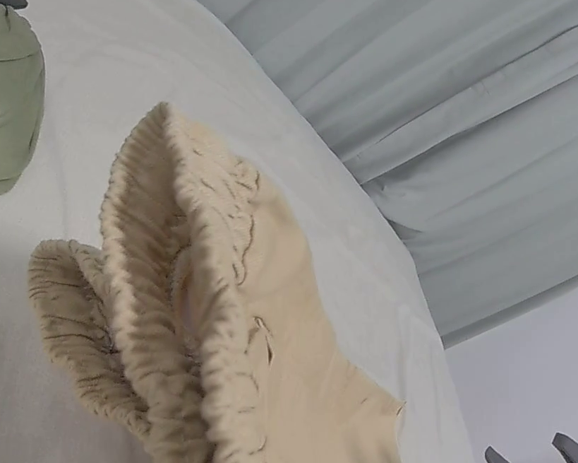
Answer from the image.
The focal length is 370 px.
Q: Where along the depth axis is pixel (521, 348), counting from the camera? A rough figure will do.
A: It's roughly 188 centimetres from the lens.
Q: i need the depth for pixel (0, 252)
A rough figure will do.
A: Estimated at 15 centimetres.
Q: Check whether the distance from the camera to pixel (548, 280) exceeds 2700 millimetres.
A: No.
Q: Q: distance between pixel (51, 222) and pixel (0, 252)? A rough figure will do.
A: I'd say 4 centimetres.
